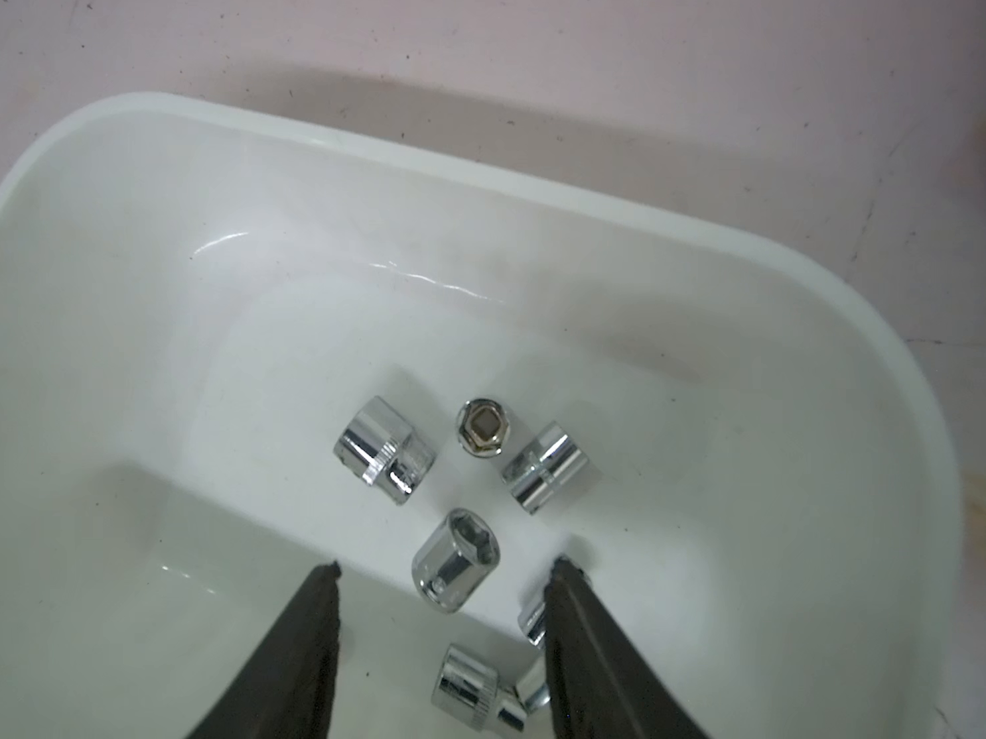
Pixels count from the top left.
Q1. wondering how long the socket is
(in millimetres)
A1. 32 millimeters

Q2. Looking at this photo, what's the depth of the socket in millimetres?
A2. 150 millimeters

